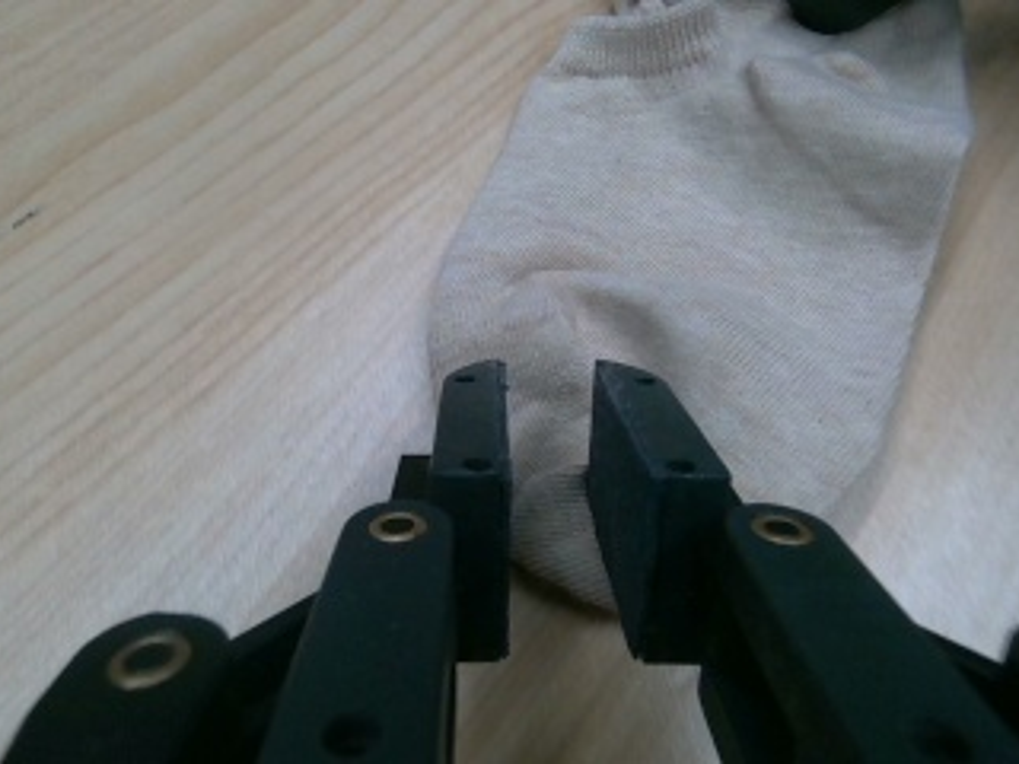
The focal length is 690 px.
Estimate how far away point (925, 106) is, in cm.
14.9
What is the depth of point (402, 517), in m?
0.071
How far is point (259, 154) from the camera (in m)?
0.151
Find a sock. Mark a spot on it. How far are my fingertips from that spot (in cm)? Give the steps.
Where the fingertips would meet: pixel (539, 428), depth ≈ 11.4 cm
Sock: pixel (698, 237), depth ≈ 12.5 cm
Ahead = object depth - fingertip depth = 12.5 - 11.4 = 1.1 cm
Right of the fingertips ≈ 3.0 cm
Down from the fingertips ≈ -3.4 cm
Distance = √(ahead² + right² + down²) = √(1.1² + 3.0² + (-3.4)²) = 4.7 cm
